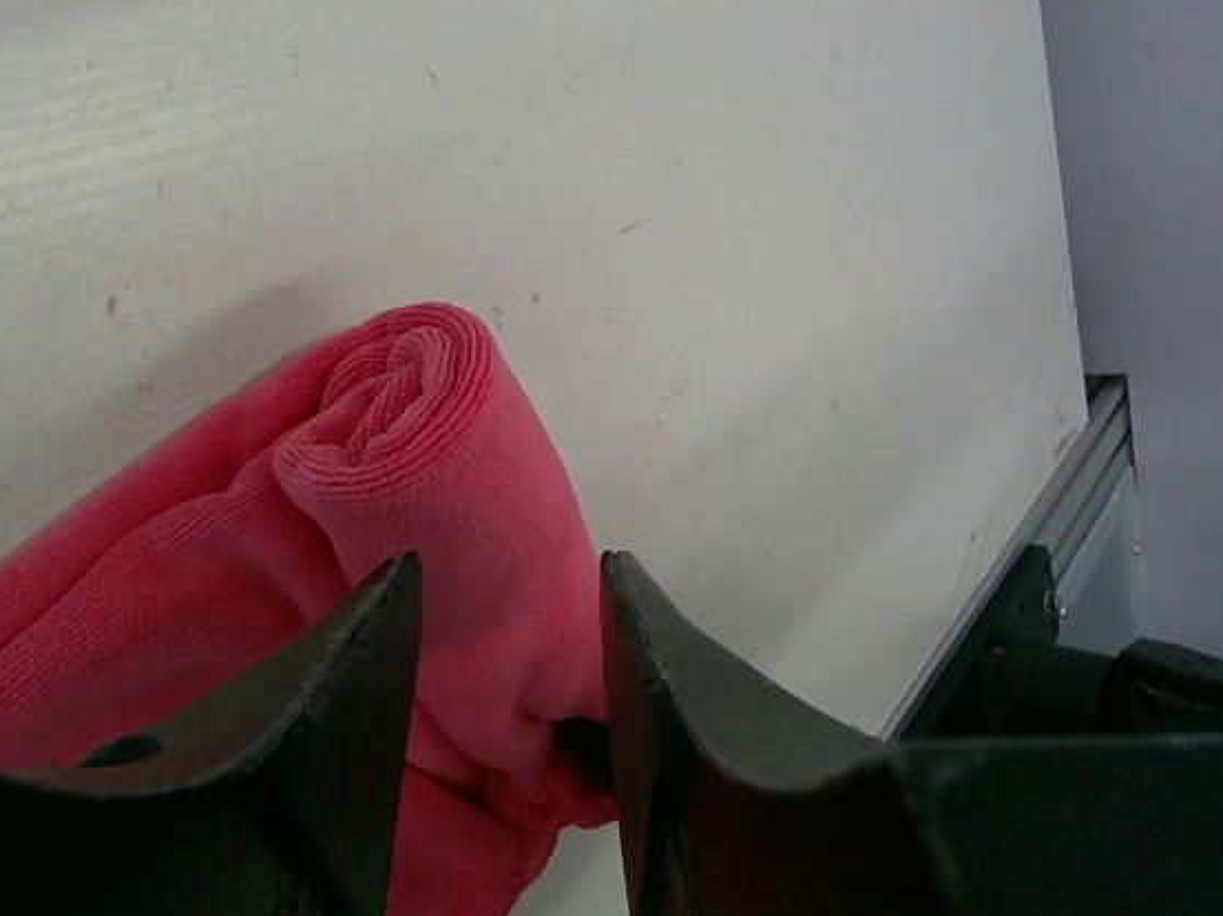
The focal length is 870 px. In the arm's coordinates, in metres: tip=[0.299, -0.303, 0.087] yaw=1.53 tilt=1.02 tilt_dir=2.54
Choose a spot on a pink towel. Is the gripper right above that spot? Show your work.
Pink towel: at (396, 436)
Spot straight below the gripper: (434, 544)
Offset right in the picture ~ -0.006 m
Offset up in the picture ~ 0.021 m
Picture right, in the arm's axes = (cos(yaw), sin(yaw)) = (cos(1.53), sin(1.53)) = (0.041, 0.999)
Picture up, in the arm's axes = (-sin(yaw), cos(yaw)) = (-0.999, 0.041)
Move = offset right * picture right + offset up * picture up = -0.006 * (0.041, 0.999) + 0.021 * (-0.999, 0.041) = (-0.021, -0.005) m
Target = tip + move = (0.299, -0.303) + (-0.021, -0.005) = (0.278, -0.308) m
Length of the move = sqrt((-0.021)**2 + (-0.005)**2) = 0.022 m
Lined up (within 0.02 m)? 0.022 >= 0.02, so no
